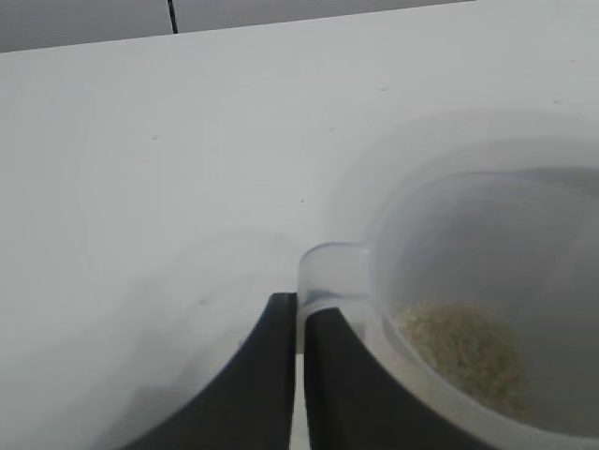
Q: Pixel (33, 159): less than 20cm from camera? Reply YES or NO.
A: NO
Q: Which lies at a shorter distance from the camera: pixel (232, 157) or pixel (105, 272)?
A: pixel (105, 272)
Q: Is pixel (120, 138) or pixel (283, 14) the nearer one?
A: pixel (120, 138)
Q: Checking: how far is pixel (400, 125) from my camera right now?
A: approximately 28.9cm
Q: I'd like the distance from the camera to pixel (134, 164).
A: approximately 26.3cm
